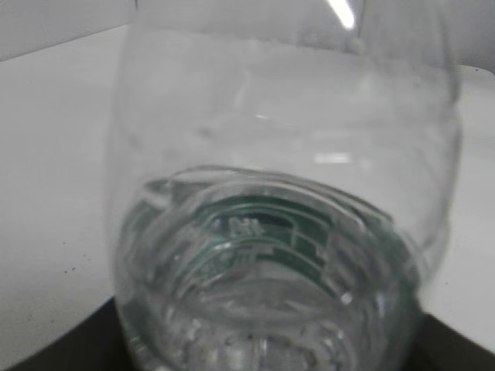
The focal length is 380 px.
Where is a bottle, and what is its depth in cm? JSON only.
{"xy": [284, 138], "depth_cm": 32.3}
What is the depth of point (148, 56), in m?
0.468
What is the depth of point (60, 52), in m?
0.469
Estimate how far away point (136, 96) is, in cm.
36.9
